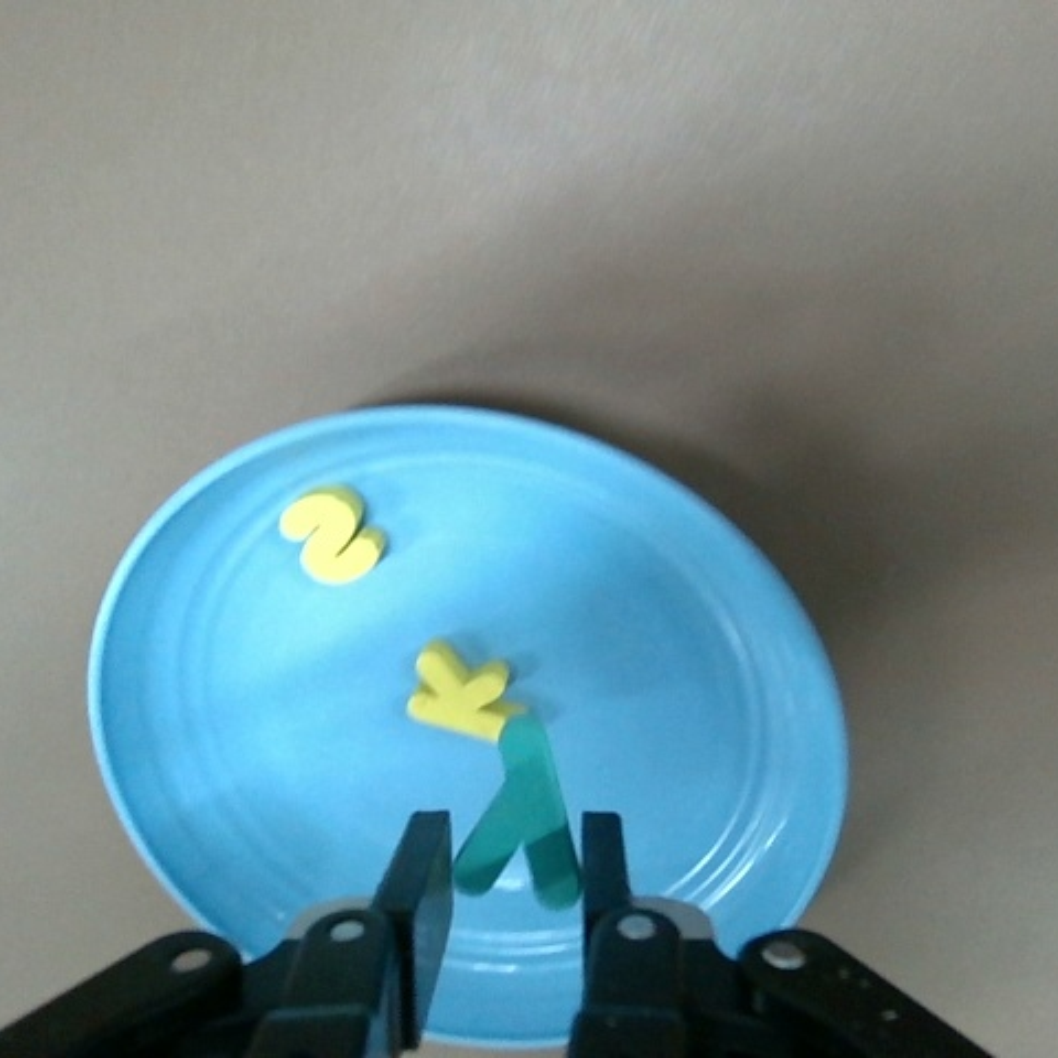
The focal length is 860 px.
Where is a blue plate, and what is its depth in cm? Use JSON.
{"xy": [267, 765], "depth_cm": 24.6}
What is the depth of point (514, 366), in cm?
20.4
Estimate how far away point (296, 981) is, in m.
0.105
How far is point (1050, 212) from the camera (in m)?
0.181
